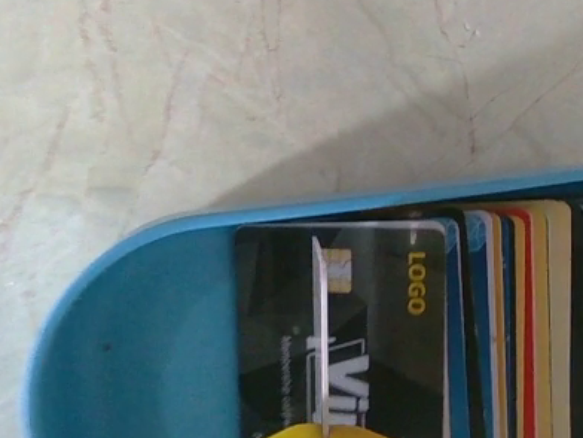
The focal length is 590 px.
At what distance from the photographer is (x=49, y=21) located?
5.87 inches

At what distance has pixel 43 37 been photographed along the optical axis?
149 mm

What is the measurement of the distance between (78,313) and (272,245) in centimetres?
5.1

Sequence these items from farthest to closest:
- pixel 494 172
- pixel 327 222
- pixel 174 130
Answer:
pixel 494 172 → pixel 174 130 → pixel 327 222

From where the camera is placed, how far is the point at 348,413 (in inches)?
5.44

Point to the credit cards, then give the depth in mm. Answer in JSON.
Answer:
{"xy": [521, 329], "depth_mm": 144}

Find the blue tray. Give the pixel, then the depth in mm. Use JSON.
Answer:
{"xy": [89, 374], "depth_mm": 148}

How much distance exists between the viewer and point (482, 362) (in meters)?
0.143

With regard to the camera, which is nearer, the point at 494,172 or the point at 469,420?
the point at 469,420

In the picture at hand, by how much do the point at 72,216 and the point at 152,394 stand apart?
0.166 feet

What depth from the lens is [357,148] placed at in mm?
170

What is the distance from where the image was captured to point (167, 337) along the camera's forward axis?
15.5 cm

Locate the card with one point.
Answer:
[319,329]

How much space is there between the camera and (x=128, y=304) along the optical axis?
0.152 metres

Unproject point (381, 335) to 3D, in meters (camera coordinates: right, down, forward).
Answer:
(0.022, 0.028, 0.138)

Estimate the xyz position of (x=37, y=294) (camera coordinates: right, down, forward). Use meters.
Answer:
(-0.064, 0.019, 0.151)

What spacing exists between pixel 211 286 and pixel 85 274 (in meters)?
0.049

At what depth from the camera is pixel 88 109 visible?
15.2cm

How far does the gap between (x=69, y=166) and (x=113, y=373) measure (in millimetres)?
54

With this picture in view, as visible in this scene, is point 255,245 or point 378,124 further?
point 378,124
